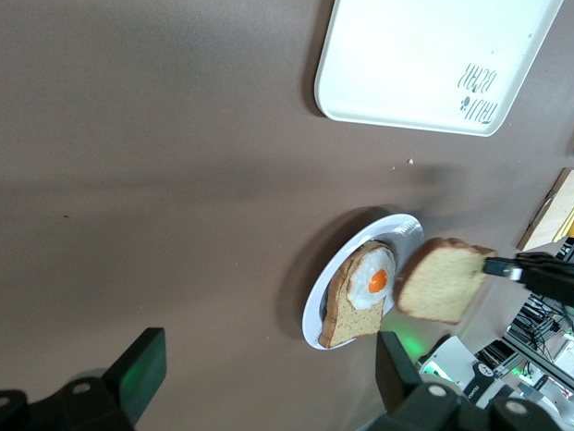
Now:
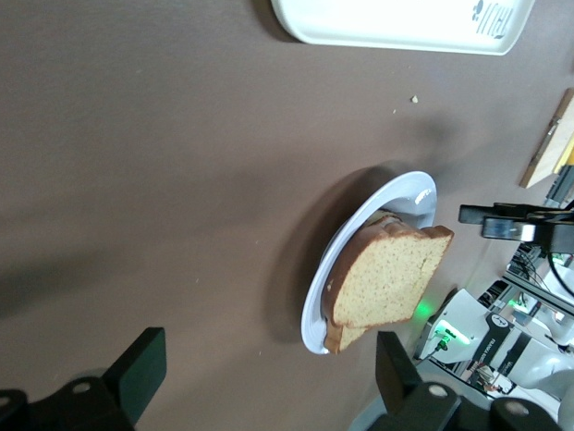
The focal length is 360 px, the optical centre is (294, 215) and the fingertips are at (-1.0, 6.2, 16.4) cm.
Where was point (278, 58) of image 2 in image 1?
[312, 126]
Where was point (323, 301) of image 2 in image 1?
[322, 302]
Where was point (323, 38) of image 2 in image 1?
[344, 117]
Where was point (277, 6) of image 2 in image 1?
[316, 97]
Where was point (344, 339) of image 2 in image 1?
[334, 338]
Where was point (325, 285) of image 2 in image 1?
[325, 288]
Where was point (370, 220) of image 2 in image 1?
[366, 246]
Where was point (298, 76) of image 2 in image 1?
[324, 138]
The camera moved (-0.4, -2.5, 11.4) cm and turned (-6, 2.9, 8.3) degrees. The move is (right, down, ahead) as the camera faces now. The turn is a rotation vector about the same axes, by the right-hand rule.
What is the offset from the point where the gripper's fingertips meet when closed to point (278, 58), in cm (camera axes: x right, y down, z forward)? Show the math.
In image 1: (312, 126)
Lens distortion: small
Corrected for the turn = (312, 126) rotated by (6, -2.9, -8.3) degrees = (278, 85)
Shift in y = 85 − 58 = 27 px
Pixels from centre = 85 − 215 = -130 px
Depth = (focal length × move down − pixels from centre × move ahead) / shift = (360 × (-2.5) − (-130) × 11.4) / 27 = (-900 − (-1482)) / 27 = 582 / 27 = 21.6 cm
Right of the camera = (x − centre x) × depth / focal length = (278 − 294) × 21.6 / 360 = -1.0 cm
Down from the camera = (y − centre y) × depth / focal length = (58 − 215) × 21.6 / 360 = -9.4 cm
Offset = (right, down, depth) − fingertips = (-1.0, -9.4, 21.6) − (-1.0, 6.2, 16.4) = (0.0, -15.6, 5.2) cm
Is that point where the fingertips would close? no
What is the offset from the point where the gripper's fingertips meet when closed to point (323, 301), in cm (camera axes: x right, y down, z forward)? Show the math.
In image 1: (322, 302)
Lens distortion: small
Corrected for the turn = (322, 302) rotated by (6, -2.9, -8.3) degrees = (313, 259)
Shift in y = 259 − 301 = -42 px
Pixels from centre = 259 − 215 = 44 px
Depth = (focal length × move down − pixels from centre × move ahead) / shift = (360 × (-2.5) − 44 × 11.4) / (-42) = (-900 − 501.6) / (-42) = -1401.6 / (-42) = 33.4 cm
Right of the camera = (x − centre x) × depth / focal length = (323 − 294) × 33.4 / 360 = 2.7 cm
Down from the camera = (y − centre y) × depth / focal length = (301 − 215) × 33.4 / 360 = 8.0 cm
Offset = (right, down, depth) − fingertips = (2.7, 8.0, 33.4) − (-1.0, 6.2, 16.4) = (3.7, 1.8, 17.0) cm
Is that point where the fingertips would close? no
